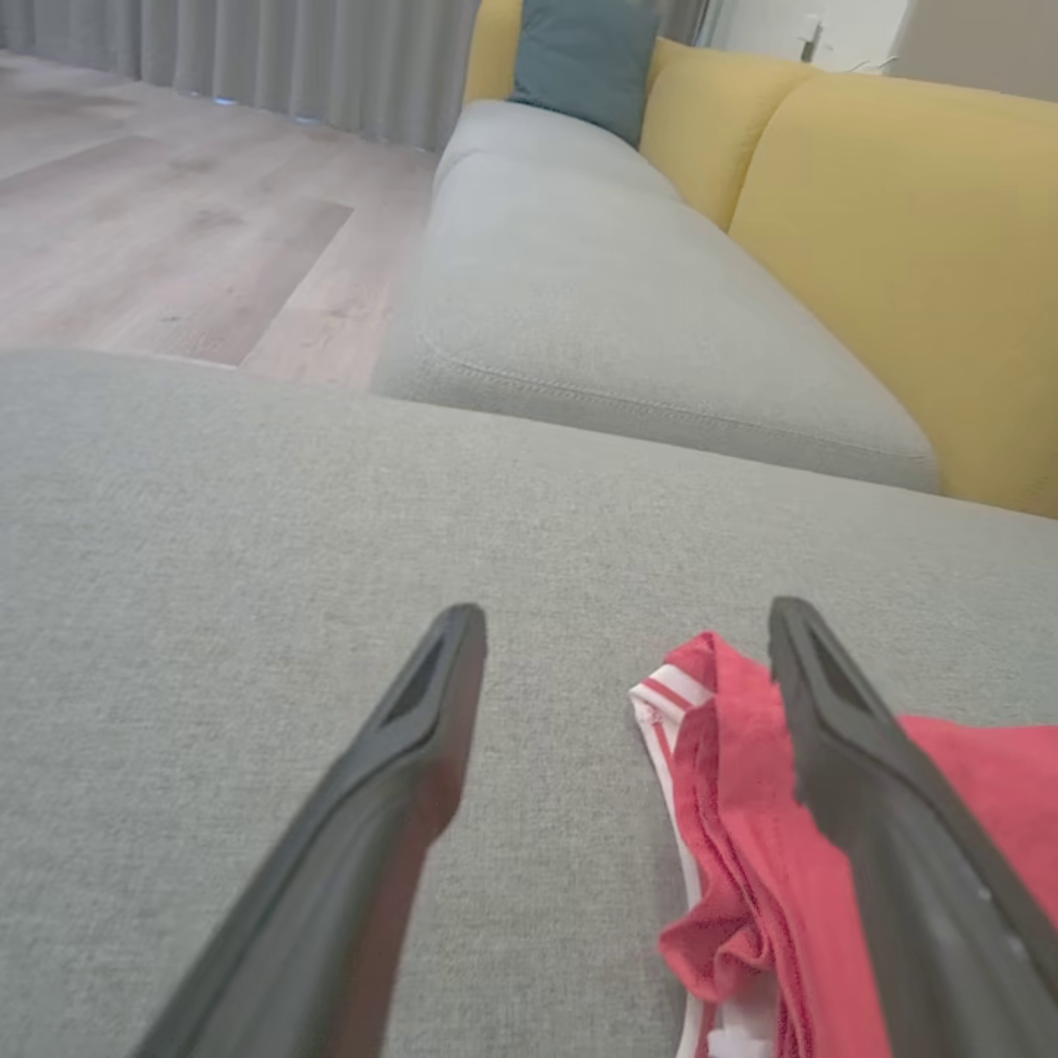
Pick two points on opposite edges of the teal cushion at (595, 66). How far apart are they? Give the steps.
Actual size ≈ 43.8 cm
Opposite edges: (518, 54), (647, 75)
Size in pixels = sqrt((647 - 518)^2 + (75 - 54)^2) = 131 px
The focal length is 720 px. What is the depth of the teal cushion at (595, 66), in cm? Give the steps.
Distance from the camera = focal length * actual size / size in pixels = 720 * 43.8 / 131 = 240.7 cm
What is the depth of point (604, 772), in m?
0.24
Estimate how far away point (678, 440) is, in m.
0.65
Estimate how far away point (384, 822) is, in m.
0.07
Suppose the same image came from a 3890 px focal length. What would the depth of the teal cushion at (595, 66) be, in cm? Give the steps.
Distance from the camera = focal length * actual size / size in pixels = 3890 * 43.8 / 131 = 1300.6 cm
